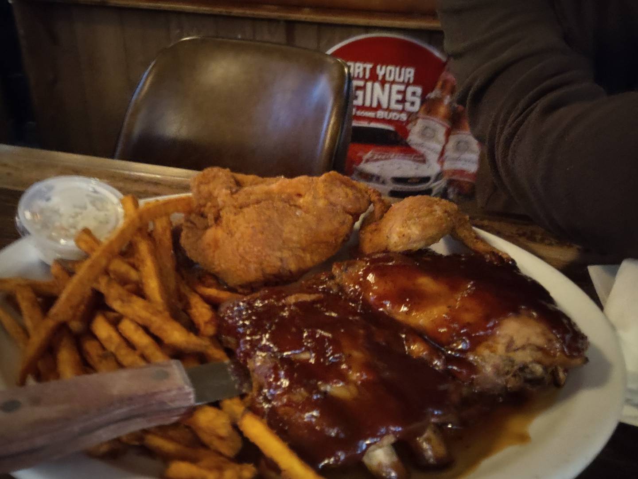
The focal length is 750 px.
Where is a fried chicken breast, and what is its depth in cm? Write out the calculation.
Location: (270, 223)
Edges: (182, 236), (385, 207)
Apparent size = √((385 - 182)² + (236 - 207)²) = 205 px
True size ≈ 12.7 cm
Distance = focal length × true size / apparent size = 750 × 12.7 / 205 = 46.5 cm
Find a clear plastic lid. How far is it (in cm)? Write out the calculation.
Location: (68, 213)
Edges: (18, 227), (121, 197)
Apparent size = √((121 - 18)² + (227 - 197)²) = 107 px
True size ≈ 6.9 cm
Distance = focal length × true size / apparent size = 750 × 6.9 / 107 = 48.4 cm
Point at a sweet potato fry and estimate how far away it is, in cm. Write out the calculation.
Location: (92, 276)
Edges: (18, 382), (180, 197)
Apparent size = √((180 - 18)² + (382 - 197)²) = 246 px
True size ≈ 13.4 cm
Distance = focal length × true size / apparent size = 750 × 13.4 / 246 = 40.9 cm
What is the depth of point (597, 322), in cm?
44.2
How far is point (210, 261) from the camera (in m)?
0.463
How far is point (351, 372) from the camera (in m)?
0.383
